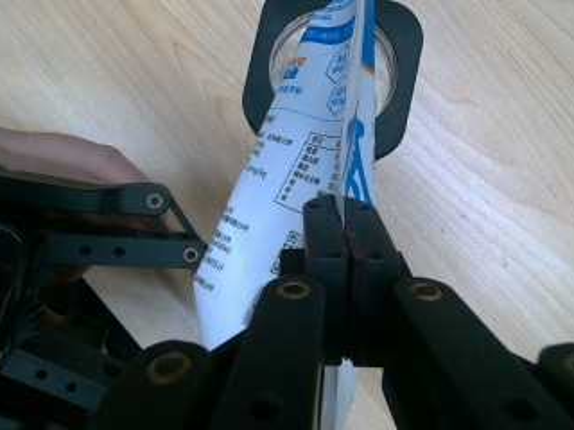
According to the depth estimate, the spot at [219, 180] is 25 centimeters from the camera.
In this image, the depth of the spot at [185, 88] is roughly 25 centimeters.
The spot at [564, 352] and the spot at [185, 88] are 25 centimeters apart.
